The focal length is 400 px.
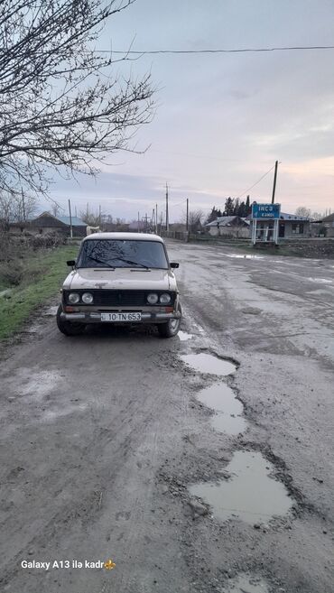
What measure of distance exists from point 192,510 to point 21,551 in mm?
997

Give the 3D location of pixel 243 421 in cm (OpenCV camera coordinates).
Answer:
(71, 116, 372)

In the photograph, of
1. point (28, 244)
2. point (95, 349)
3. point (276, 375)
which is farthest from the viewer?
point (28, 244)

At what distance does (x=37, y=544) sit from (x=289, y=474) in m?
1.75

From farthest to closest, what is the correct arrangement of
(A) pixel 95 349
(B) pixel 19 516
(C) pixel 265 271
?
(C) pixel 265 271
(A) pixel 95 349
(B) pixel 19 516

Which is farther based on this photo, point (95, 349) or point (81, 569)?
point (95, 349)

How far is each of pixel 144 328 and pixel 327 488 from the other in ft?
15.0

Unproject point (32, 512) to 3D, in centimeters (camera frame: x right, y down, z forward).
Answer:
(-82, 131, 243)

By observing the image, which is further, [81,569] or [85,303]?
[85,303]

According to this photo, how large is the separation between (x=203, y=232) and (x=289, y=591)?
78199 millimetres

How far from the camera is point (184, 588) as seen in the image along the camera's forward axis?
6.28ft

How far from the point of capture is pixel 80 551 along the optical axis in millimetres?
2123

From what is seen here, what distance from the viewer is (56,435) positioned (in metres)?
3.37

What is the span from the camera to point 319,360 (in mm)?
5406

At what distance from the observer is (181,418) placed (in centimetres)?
373

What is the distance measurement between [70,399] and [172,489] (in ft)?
5.85

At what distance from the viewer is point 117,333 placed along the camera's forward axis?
21.8ft

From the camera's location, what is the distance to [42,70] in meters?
5.39

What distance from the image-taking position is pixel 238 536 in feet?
7.41

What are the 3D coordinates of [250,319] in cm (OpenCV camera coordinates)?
(165, 45, 790)

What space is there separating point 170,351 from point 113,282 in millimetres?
1360

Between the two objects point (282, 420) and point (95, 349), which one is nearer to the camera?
point (282, 420)

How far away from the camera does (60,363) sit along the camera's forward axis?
5.24 meters
